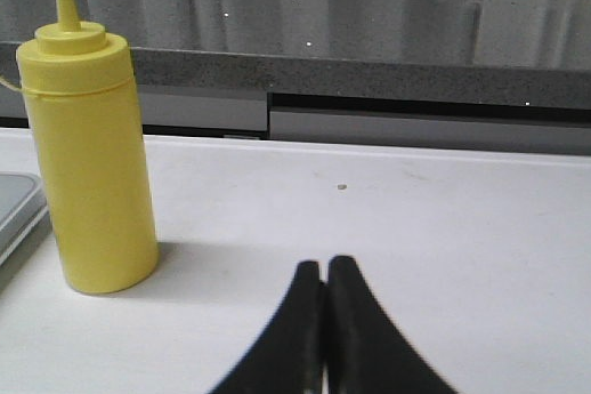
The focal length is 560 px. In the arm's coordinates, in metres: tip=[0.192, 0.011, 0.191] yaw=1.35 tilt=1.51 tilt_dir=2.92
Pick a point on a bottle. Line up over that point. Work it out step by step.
Bottle: pixel (87, 162)
Going straight down, the gripper lands: below the picture
Error right in the picture ≈ -0.142 m
Error up in the picture ≈ 0.201 m
Picture right, in the arm's axes = (cos(yaw), sin(yaw)) = (cos(1.35), sin(1.35)) = (0.219, 0.976)
Picture up, in the arm's axes = (-sin(yaw), cos(yaw)) = (-0.976, 0.219)
Move = error right * picture right + error up * picture up = -0.142 * (0.219, 0.976) + 0.201 * (-0.976, 0.219) = (-0.227, -0.095) m
Target = tip + move = (0.192, 0.011) + (-0.227, -0.095) = (-0.035, -0.084) m
Length of the move = sqrt((-0.227)^2 + (-0.095)^2) = 0.246 m
Lined up before the move (within 0.02 m)? 0.246 >= 0.02, so no
